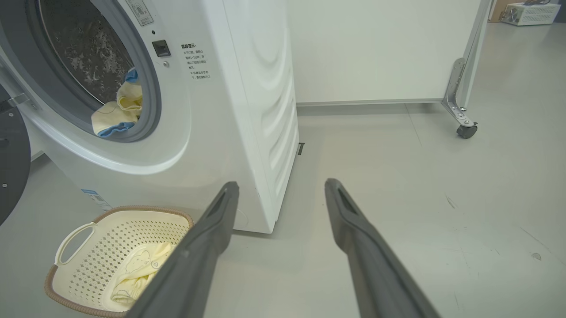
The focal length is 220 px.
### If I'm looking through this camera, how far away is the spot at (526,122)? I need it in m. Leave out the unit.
0.761

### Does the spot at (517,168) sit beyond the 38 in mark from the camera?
No

